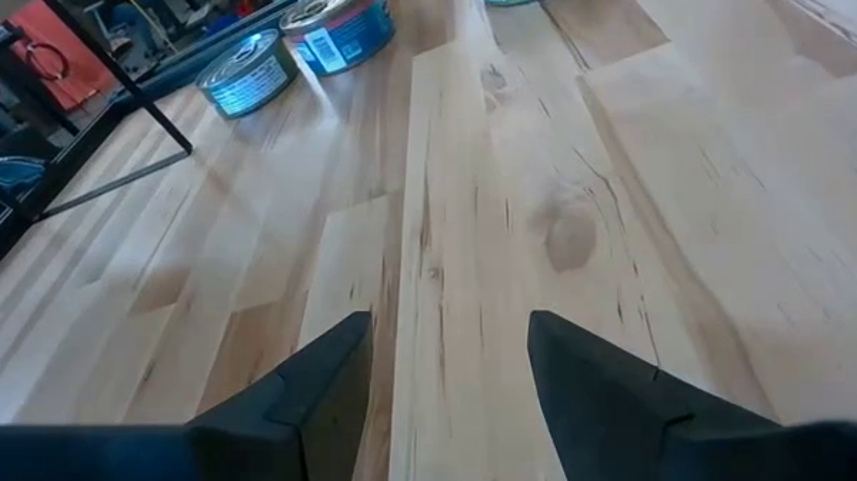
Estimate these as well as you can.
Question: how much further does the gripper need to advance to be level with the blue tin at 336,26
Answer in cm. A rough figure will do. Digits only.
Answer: 27

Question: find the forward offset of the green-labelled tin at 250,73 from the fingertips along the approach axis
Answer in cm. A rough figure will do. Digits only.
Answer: 30

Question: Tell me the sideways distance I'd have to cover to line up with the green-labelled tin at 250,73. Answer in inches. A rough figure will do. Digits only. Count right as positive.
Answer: -6

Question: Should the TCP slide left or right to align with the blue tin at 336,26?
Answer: left

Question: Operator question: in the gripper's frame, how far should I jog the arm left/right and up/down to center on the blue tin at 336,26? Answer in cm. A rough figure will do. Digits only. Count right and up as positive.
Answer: -7, 10

